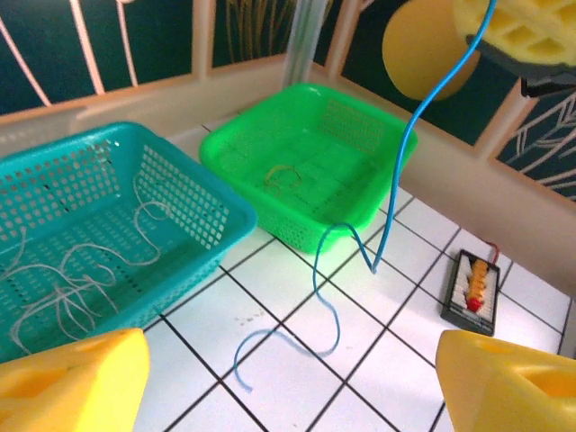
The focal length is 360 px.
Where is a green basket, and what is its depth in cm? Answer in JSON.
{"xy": [309, 155], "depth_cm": 70.3}
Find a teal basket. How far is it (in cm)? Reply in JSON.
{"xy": [67, 189], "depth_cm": 46.1}
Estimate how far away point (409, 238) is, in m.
0.600
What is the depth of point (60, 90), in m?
0.471
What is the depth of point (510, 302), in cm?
54.3
